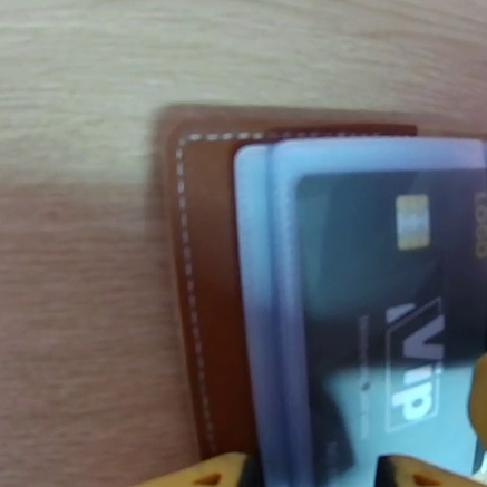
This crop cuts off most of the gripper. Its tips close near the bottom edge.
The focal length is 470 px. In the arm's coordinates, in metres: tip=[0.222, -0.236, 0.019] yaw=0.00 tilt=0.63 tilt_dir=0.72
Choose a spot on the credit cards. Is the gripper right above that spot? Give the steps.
Credit cards: pixel (382, 318)
Spot straight below the gripper: (311, 466)
Error right in the picture: about 0.016 m
Error up in the picture: about 0.032 m
Picture right, in the arm's axes = (cos(yaw), sin(yaw)) = (cos(0.00), sin(0.00)) = (1.000, 0.000)
Picture up, in the arm's axes = (-sin(yaw), cos(yaw)) = (0.000, 1.000)
Move = error right * picture right + error up * picture up = 0.016 * (1.000, 0.000) + 0.032 * (0.000, 1.000) = (0.016, 0.032) m
Goal = tip + move = (0.222, -0.236) + (0.016, 0.032) = (0.238, -0.204) m
Length of the move = sqrt(0.016^2 + 0.032^2) = 0.036 m
Lined up (within 0.02 m)? 0.036 >= 0.02, so no
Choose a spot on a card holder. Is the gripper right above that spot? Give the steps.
Card holder: pixel (198, 284)
Spot straight below the gripper: (311, 466)
Error right in the picture: about -0.021 m
Error up in the picture: about 0.041 m
Picture right, in the arm's axes = (cos(yaw), sin(yaw)) = (cos(0.00), sin(0.00)) = (1.000, 0.000)
Picture up, in the arm's axes = (-sin(yaw), cos(yaw)) = (0.000, 1.000)
Move = error right * picture right + error up * picture up = -0.021 * (1.000, 0.000) + 0.041 * (0.000, 1.000) = (-0.021, 0.041) m
Goal = tip + move = (0.222, -0.236) + (-0.021, 0.041) = (0.201, -0.195) m
Length of the move = sqrt((-0.021)^2 + 0.041^2) = 0.046 m
Lined up (within 0.02 m)? 0.046 >= 0.02, so no
